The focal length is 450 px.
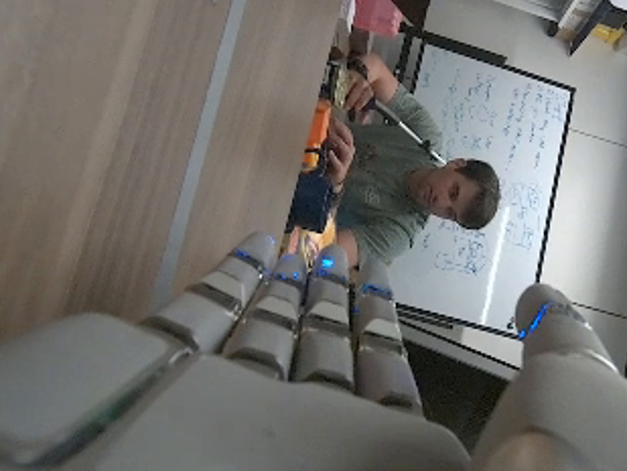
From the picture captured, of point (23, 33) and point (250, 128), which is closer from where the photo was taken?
point (23, 33)

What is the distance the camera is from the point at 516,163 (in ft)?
6.542

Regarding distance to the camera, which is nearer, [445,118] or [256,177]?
[256,177]

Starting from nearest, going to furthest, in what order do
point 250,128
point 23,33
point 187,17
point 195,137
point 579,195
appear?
point 23,33 < point 187,17 < point 195,137 < point 250,128 < point 579,195

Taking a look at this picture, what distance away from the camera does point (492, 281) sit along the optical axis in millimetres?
1969

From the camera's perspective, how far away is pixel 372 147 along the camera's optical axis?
149.4 centimetres

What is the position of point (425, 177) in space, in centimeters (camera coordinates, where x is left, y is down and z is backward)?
(-36.1, -17.0, -141.1)

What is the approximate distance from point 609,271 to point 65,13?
100.86 inches

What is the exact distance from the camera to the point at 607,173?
2.156 m

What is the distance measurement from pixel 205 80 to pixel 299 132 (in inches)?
9.12

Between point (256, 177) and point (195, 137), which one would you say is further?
point (256, 177)

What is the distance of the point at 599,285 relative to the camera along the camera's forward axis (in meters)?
2.117

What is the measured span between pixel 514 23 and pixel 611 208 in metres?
1.040

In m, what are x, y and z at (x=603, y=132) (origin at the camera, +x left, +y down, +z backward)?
(-1.547, -0.519, -2.176)

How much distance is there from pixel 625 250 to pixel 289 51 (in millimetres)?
2408

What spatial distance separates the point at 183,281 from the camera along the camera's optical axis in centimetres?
29.3

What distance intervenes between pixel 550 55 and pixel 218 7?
2.492 metres

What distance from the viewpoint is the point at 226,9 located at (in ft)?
0.902

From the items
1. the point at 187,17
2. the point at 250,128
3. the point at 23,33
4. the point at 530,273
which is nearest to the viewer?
the point at 23,33

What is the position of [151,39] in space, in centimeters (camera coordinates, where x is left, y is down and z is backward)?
(6.2, -7.3, -21.3)

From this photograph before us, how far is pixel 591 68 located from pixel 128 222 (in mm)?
2658

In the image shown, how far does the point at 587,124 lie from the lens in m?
2.190

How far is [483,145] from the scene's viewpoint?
6.627 feet
